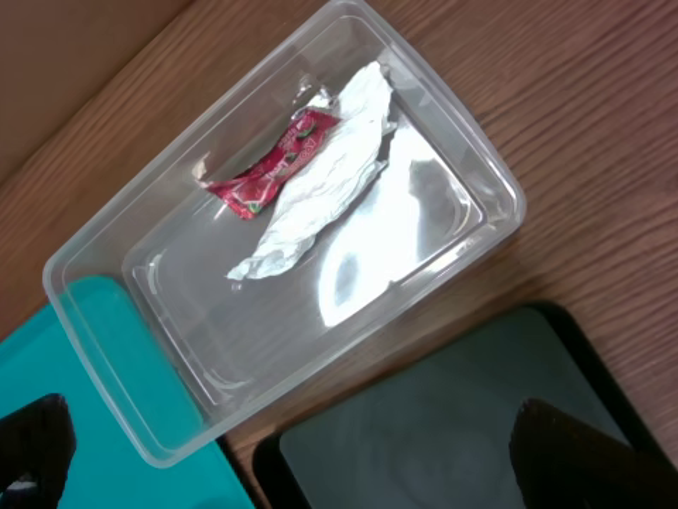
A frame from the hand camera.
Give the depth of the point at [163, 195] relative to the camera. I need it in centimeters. 37.2
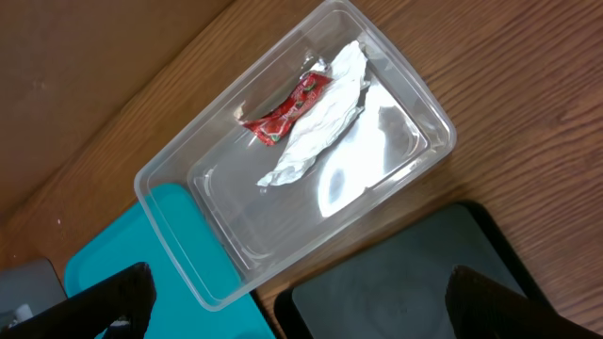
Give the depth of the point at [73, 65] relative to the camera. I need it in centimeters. 38.9
